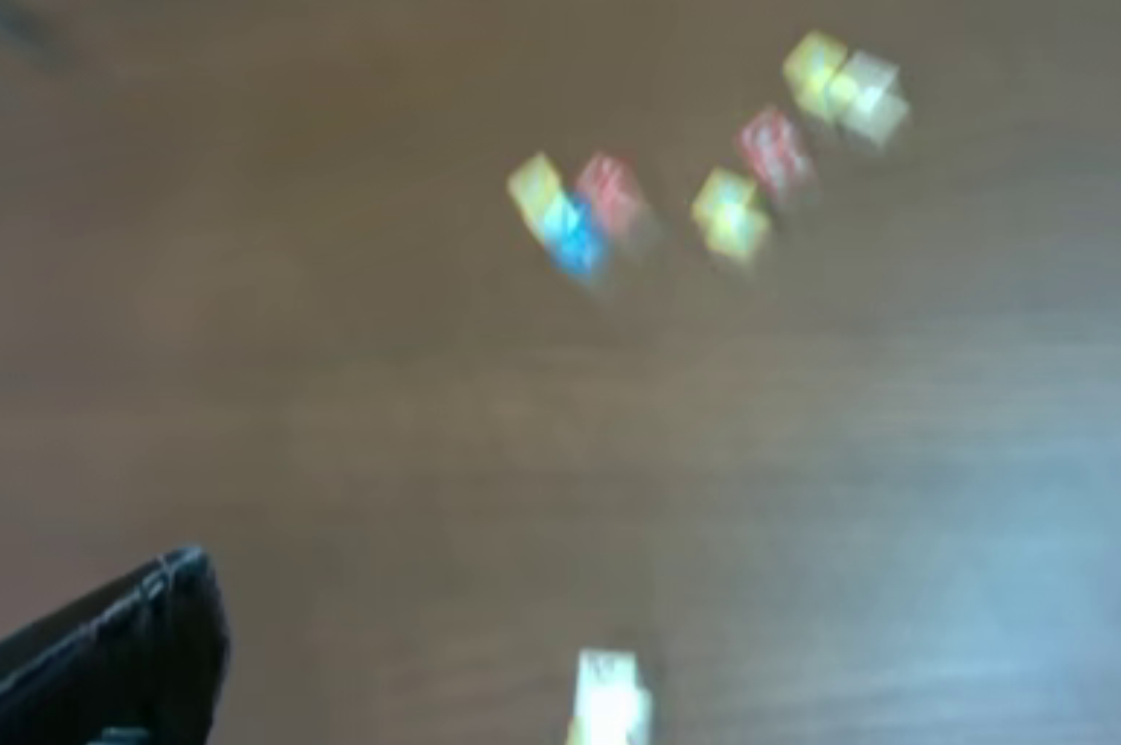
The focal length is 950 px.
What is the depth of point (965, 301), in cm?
49.5
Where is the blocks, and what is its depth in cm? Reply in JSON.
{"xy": [601, 723], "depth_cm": 43.8}
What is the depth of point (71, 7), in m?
0.933
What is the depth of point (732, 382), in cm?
52.3
